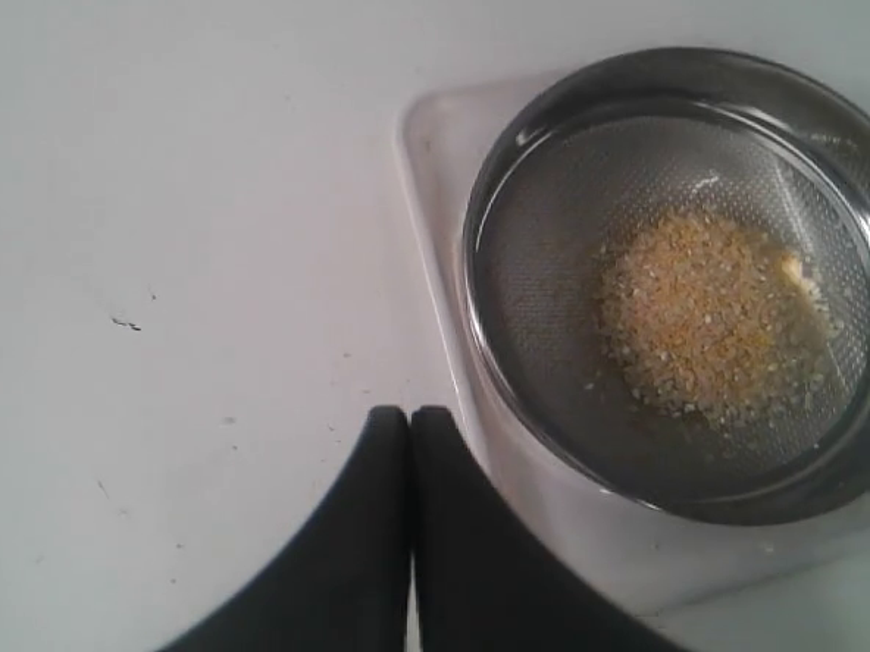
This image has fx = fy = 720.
- I'm teleoperating. How do I nudge the gripper in its own frame to get to the sieve (centimeters)? Leave out the unit. Count left and down and forward as positive.
= [-12.4, -0.6, +26.6]
